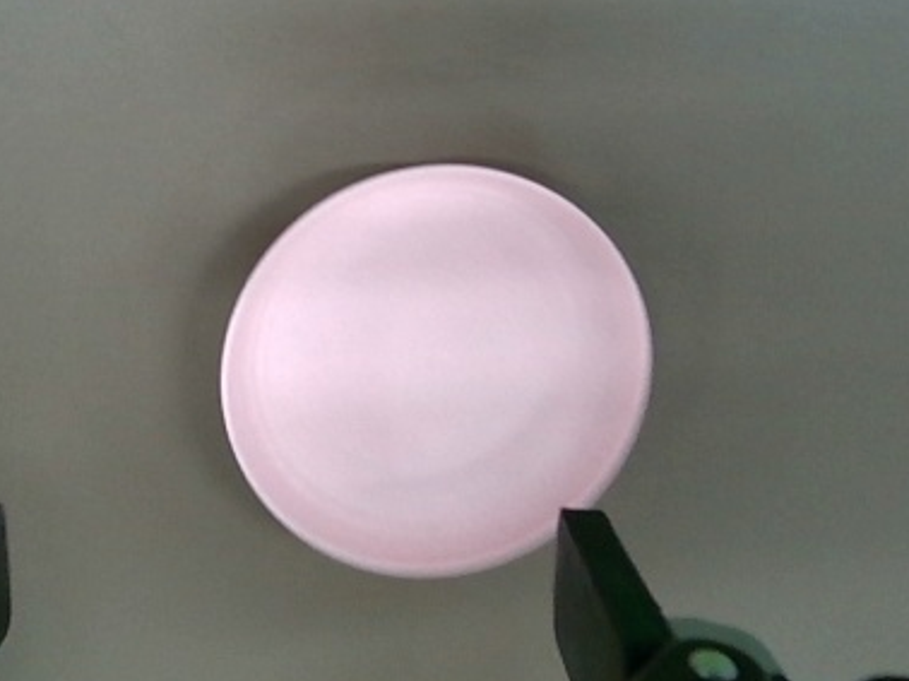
how far left-right is the pink plate @ x=438, y=366 relative to the hand
I need it in m. Digits only. Count right as positive.
+0.058

How far must I push the gripper forward so the fingertips line up with the pink plate @ x=438, y=366 in m? Digits only.
0.283

